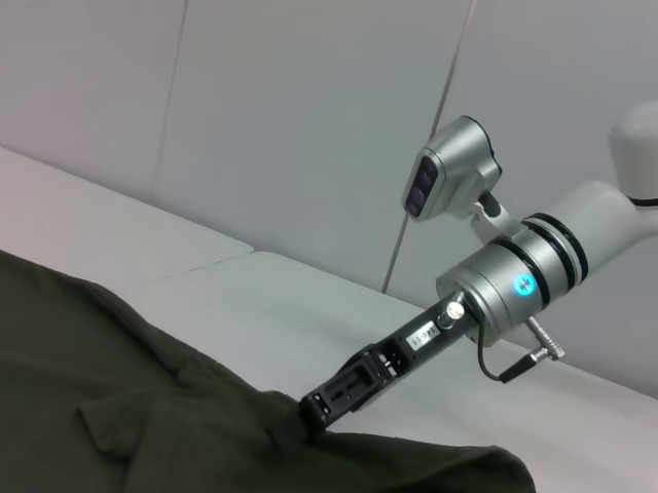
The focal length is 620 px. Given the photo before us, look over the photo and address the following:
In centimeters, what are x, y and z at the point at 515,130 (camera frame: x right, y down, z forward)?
(22.8, -14.2, 74.4)

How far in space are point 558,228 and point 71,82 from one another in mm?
795

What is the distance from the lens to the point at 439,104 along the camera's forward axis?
0.771 metres

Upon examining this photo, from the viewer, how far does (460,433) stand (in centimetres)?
50.6

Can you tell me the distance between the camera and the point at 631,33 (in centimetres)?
68.6

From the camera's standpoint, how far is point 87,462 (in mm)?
352

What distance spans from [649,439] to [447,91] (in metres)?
0.437

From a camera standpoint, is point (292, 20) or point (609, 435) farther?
point (292, 20)

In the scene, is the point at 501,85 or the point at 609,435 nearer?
the point at 609,435

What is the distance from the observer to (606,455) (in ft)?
1.761

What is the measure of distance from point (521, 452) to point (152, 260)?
1.416ft

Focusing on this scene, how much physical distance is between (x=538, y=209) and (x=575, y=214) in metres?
0.320

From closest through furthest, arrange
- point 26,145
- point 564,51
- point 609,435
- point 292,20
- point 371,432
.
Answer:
point 371,432, point 609,435, point 564,51, point 292,20, point 26,145

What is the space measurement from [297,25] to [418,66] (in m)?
0.172

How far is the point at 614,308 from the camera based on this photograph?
729mm

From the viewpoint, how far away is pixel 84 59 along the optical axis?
94.7cm

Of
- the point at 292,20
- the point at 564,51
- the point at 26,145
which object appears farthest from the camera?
the point at 26,145

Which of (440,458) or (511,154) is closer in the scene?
(440,458)

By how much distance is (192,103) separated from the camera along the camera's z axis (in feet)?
2.931

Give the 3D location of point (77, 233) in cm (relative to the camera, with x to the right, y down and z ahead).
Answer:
(-28.2, -2.0, 72.6)

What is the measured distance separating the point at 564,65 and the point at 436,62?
14.6cm

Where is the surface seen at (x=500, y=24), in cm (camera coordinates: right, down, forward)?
(20.6, -26.3, 73.3)

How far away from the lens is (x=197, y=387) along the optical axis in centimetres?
45.2
